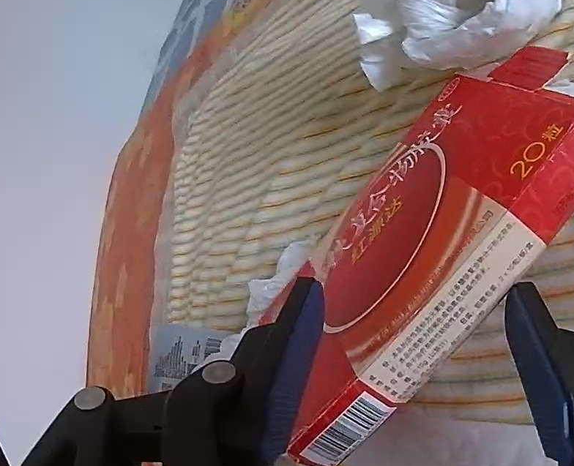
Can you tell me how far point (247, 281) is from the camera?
284mm

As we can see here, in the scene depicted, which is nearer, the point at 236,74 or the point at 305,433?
the point at 305,433

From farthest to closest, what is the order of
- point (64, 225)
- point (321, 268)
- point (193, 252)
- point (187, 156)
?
1. point (64, 225)
2. point (187, 156)
3. point (193, 252)
4. point (321, 268)

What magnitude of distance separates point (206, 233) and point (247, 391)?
28.1cm

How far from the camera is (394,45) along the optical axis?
0.174 metres

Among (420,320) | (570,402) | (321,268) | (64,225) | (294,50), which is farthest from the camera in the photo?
(64,225)

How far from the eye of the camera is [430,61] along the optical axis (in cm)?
15.8

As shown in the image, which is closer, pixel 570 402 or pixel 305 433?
pixel 570 402

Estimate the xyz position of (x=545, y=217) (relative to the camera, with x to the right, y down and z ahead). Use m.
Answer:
(0.060, -0.002, 0.094)

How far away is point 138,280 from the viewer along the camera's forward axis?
1.811 ft

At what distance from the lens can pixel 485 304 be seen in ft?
0.338

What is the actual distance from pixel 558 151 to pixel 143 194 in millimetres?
612

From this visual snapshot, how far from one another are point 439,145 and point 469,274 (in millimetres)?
42

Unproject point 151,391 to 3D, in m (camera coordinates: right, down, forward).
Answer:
(-0.140, 0.156, 0.414)

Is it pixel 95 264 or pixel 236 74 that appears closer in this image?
pixel 236 74

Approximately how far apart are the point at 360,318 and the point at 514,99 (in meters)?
0.075

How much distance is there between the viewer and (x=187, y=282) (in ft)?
1.211

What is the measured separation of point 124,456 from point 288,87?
0.900 feet

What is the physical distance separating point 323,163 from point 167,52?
0.871 meters

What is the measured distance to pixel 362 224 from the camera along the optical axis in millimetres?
141

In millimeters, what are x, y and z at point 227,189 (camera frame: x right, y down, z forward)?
(-46, -32, 340)

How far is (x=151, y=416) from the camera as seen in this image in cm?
7.8

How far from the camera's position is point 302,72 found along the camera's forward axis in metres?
0.295
